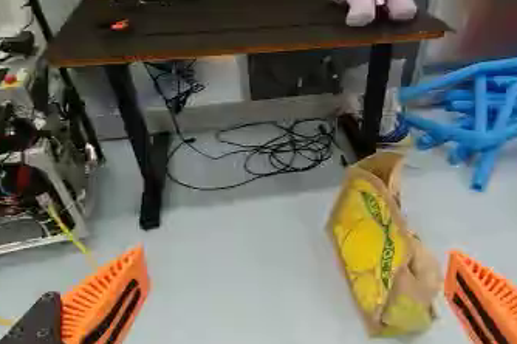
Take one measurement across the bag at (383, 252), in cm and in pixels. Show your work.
Physical size ≈ 48.0 cm
Edge pixels: (355, 164), (410, 332)
Apparent size = √((410 − 355)² + (332 − 164)²) = 177 px
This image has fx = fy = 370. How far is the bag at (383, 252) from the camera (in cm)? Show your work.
Distance from the camera = focal length × physical size / apparent size = 370 × 48.0 / 177 = 100.3 cm
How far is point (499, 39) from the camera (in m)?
1.852
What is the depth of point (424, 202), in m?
1.432
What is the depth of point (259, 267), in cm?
120.4
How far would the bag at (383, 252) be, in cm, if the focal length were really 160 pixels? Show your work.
Distance from the camera = focal length × physical size / apparent size = 160 × 48.0 / 177 = 43.4 cm
